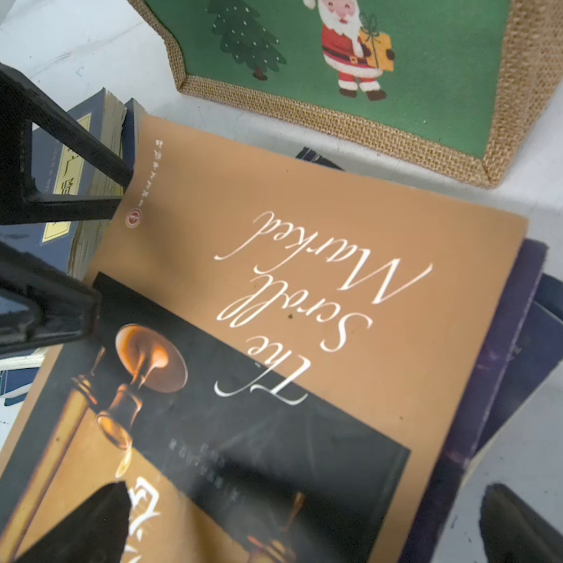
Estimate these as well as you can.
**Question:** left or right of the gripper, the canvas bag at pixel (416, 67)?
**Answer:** right

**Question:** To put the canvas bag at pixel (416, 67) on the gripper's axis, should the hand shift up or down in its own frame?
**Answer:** up

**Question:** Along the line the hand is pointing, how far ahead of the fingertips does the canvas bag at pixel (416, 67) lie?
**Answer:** ~0.127 m

